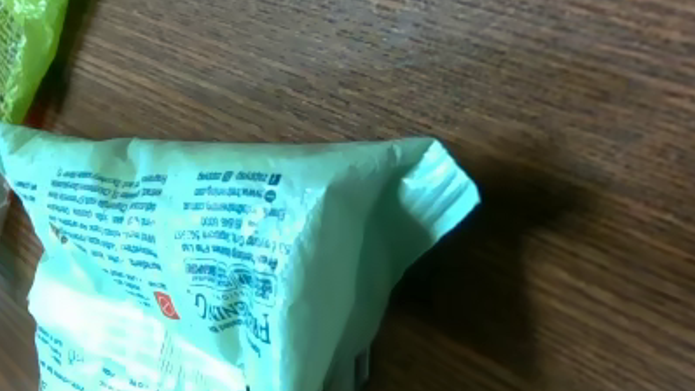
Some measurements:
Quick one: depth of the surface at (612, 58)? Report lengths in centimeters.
about 7.0 centimeters
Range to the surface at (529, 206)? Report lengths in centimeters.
about 8.1 centimeters
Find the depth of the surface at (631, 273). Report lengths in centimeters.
about 7.6 centimeters
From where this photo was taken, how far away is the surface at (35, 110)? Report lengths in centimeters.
about 15.2 centimeters
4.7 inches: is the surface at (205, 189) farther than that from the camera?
nope
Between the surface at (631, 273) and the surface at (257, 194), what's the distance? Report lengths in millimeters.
about 50 millimeters
